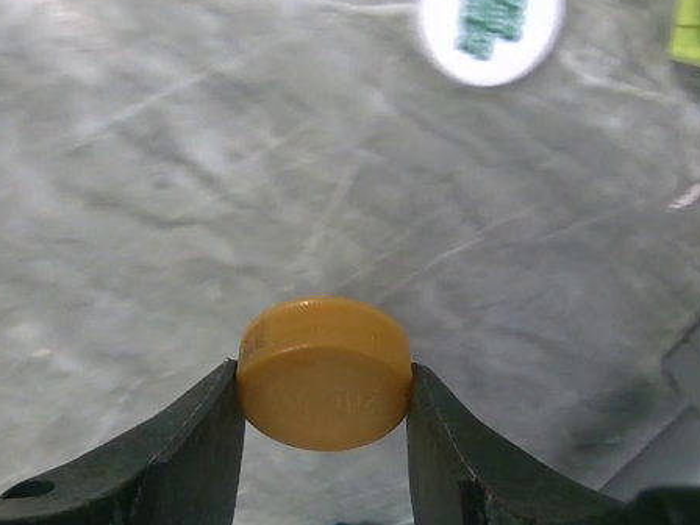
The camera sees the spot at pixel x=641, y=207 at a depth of 0.158 m.
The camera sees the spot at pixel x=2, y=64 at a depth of 0.143 m.
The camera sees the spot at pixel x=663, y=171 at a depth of 0.154 m.
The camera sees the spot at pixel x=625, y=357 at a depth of 0.177 m.
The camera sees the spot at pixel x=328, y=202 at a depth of 0.158 m.
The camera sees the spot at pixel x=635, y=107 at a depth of 0.148 m.
